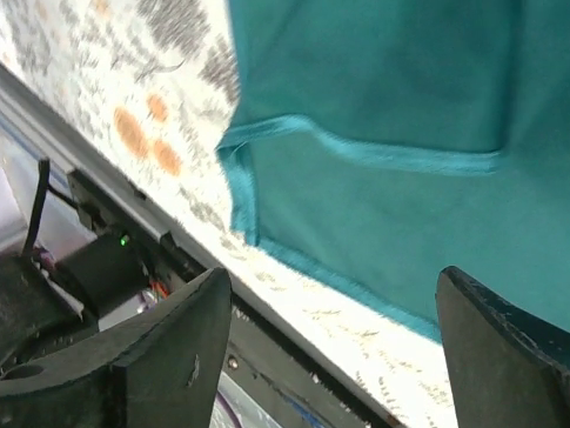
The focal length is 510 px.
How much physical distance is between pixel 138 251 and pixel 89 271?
0.042 meters

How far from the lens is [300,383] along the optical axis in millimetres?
395

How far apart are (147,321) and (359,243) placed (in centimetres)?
16.4

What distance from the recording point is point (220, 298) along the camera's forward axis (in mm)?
136

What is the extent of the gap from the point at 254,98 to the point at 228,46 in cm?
3.4

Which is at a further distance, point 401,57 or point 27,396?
point 401,57

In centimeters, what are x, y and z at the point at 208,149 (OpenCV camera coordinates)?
(-4.5, -3.9, 31.4)

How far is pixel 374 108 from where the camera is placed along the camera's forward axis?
0.189 metres

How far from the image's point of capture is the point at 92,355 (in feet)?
0.280

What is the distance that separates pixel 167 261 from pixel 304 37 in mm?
283

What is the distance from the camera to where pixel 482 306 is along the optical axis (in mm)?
103

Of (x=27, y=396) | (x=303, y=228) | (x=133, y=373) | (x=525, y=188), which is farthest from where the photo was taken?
(x=303, y=228)

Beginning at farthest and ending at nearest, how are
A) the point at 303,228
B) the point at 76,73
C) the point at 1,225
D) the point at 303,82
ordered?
the point at 1,225 → the point at 76,73 → the point at 303,228 → the point at 303,82

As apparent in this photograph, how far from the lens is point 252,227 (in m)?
0.302

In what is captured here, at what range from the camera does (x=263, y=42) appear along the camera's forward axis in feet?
0.756

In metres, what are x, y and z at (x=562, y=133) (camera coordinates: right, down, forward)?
(0.088, -0.026, 0.153)

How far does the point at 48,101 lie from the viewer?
460 millimetres

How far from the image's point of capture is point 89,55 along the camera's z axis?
360 mm

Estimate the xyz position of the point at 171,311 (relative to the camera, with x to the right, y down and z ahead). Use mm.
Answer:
(-23, 20, 108)

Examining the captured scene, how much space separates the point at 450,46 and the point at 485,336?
103mm

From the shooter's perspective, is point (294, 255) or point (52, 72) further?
point (52, 72)

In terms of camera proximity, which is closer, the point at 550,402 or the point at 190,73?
the point at 550,402

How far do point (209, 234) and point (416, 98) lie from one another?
0.226 metres
